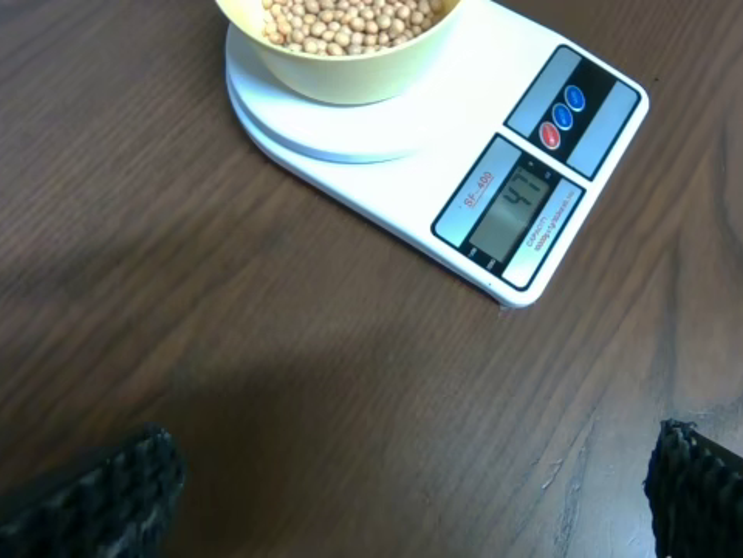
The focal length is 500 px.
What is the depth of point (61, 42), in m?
0.304
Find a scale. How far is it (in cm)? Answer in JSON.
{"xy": [472, 161], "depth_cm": 25.4}
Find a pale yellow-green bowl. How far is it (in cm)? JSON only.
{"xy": [342, 79], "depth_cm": 21.6}
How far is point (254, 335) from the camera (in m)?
0.243
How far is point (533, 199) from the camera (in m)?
0.253
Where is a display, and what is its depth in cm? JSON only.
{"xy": [517, 203], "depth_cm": 25.1}
